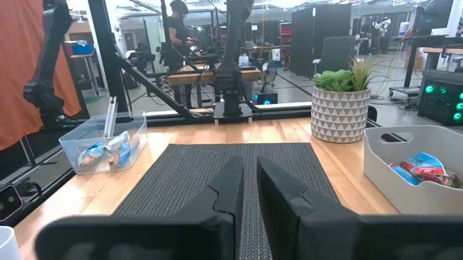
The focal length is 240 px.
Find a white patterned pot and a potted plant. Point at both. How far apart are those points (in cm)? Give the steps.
White patterned pot: pixel (340, 107), depth ≈ 53.0 cm
Potted plant: pixel (341, 92), depth ≈ 51.8 cm
Gap in the image plane ≈ 3.3 cm
Depth gap = 53.0 - 51.8 = 1.2 cm
Distance = √(gap in the image plane² + depth gap²) = √(3.3² + 1.2²) = 3.5 cm
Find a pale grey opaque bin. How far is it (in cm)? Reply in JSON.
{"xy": [428, 198], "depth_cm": 27.7}
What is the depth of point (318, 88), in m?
0.564
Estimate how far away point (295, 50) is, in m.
4.354
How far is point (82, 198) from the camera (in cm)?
41.9
